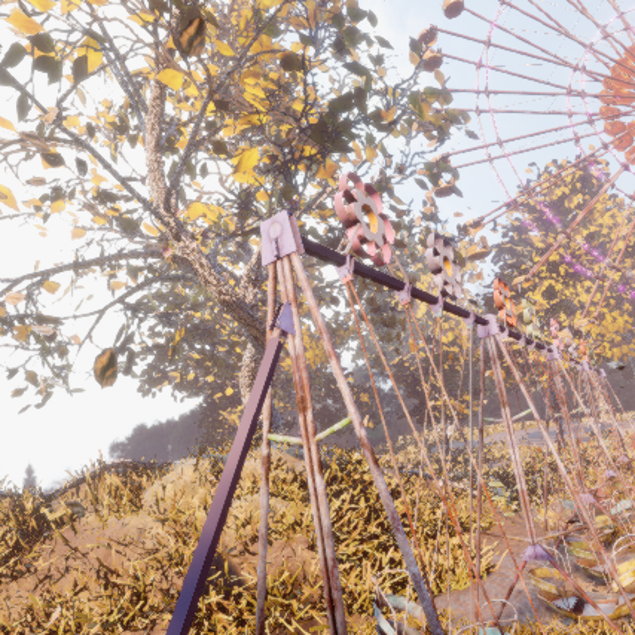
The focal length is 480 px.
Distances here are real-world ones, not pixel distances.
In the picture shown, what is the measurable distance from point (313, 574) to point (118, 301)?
14.8m

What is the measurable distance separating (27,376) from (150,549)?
13668 mm

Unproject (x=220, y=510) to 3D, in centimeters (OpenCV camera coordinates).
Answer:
(-64, 130, 309)

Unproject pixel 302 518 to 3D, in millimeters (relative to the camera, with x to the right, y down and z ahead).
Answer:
(-396, 5695, 12881)

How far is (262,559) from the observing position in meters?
4.20

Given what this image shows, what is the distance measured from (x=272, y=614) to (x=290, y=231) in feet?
31.3

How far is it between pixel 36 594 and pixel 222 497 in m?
13.5

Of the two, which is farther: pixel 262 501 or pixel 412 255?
pixel 412 255

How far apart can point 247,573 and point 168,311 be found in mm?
14465

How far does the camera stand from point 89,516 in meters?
15.8

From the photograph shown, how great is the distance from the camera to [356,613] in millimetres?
10498

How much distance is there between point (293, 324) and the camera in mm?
4318

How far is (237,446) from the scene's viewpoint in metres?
3.41

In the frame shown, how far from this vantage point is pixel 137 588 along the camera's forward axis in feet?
37.9

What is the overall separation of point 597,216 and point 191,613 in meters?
77.6

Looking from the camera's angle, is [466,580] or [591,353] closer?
[466,580]

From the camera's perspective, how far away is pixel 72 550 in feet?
43.6

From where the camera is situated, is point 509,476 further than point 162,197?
Yes

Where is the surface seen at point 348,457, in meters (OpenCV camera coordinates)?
(1.12, 4.89, 15.98)

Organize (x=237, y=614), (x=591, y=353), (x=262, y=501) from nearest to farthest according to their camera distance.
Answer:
1. (x=262, y=501)
2. (x=237, y=614)
3. (x=591, y=353)

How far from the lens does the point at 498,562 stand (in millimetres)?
12396

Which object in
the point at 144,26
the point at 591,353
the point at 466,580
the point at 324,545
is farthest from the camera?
the point at 591,353

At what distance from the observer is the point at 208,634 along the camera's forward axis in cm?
1038
